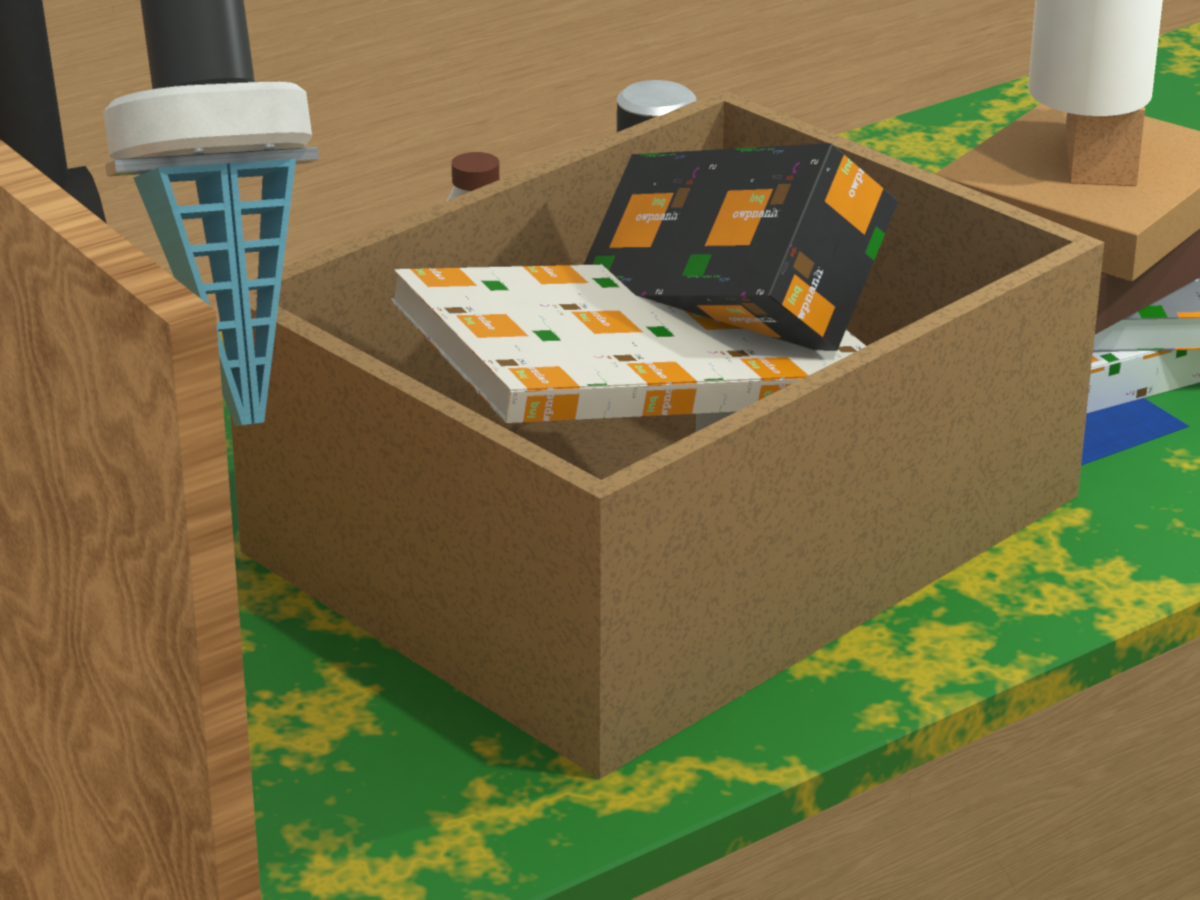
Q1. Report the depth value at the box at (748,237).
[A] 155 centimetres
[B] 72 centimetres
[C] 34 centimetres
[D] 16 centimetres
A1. [A]

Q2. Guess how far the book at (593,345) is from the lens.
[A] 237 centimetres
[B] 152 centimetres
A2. [B]

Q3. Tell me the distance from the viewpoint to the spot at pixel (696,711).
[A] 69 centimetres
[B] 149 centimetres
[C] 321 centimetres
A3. [B]

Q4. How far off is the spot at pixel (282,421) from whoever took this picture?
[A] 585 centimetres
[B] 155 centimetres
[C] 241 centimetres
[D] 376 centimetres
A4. [B]

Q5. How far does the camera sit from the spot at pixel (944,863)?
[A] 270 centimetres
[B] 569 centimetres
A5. [A]

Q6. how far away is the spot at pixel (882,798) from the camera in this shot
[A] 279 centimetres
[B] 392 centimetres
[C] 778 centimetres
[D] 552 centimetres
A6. [A]

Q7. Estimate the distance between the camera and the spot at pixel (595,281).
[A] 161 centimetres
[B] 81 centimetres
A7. [A]

